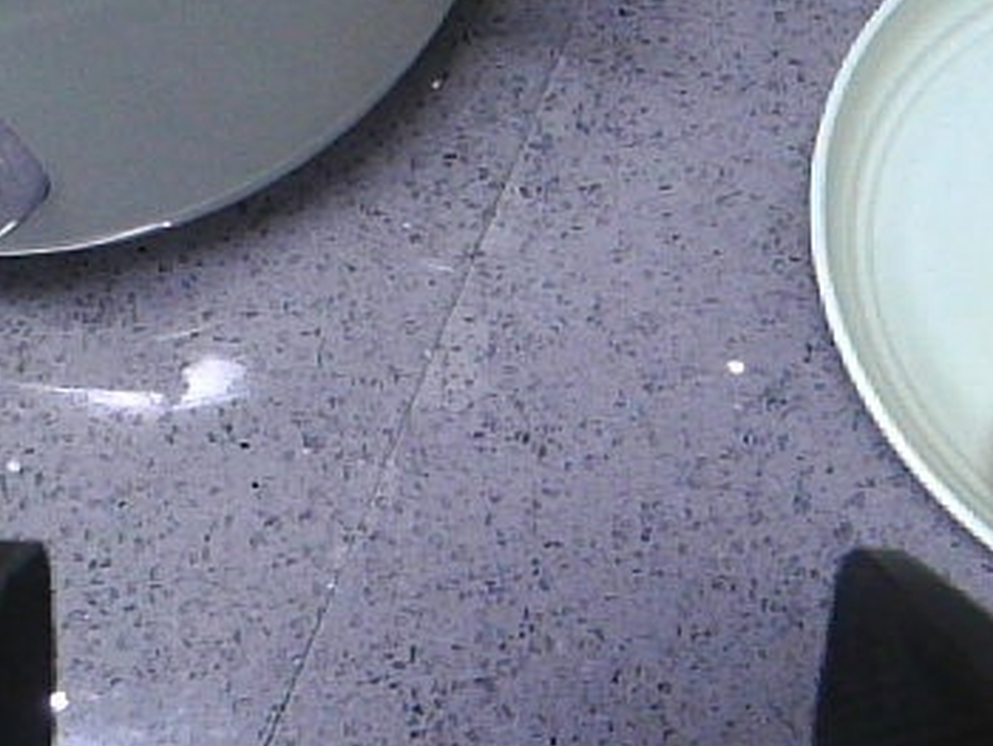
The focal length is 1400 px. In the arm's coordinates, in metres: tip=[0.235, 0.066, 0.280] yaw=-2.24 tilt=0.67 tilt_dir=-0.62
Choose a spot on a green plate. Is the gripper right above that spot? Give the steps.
Green plate: pixel (991, 97)
Going straight down, the gripper lands at: (481, 711)
Gap right in the image: about 0.131 m
Gap up in the image: about 0.156 m
Image right, in the arm's axes = (cos(yaw), sin(yaw)) = (cos(-2.24), sin(-2.24)) = (-0.620, -0.784)
Image up, in the arm's axes = (-sin(yaw), cos(yaw)) = (0.784, -0.620)
Move = gap right * image right + gap up * image up = 0.131 * (-0.620, -0.784) + 0.156 * (0.784, -0.620) = (0.041, -0.199) m
Goal = tip + move = (0.235, 0.066) + (0.041, -0.199) = (0.276, -0.133) m
Distance to move = sqrt(0.041^2 + (-0.199)^2) = 0.203 m
Lined up (within 0.02 m)? 0.203 >= 0.02, so no
